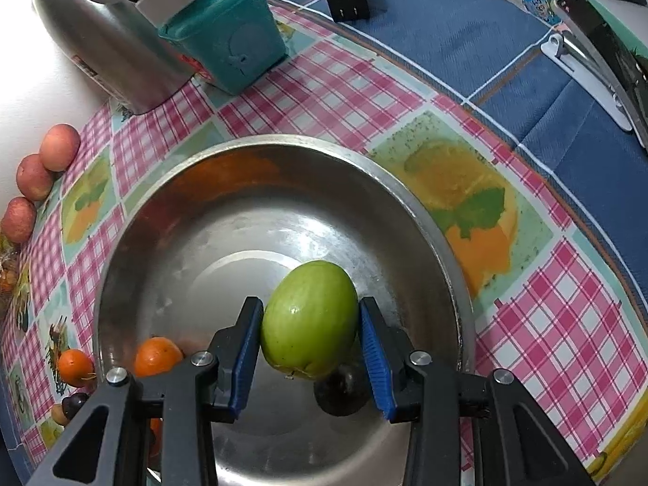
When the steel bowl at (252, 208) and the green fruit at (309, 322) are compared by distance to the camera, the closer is the green fruit.
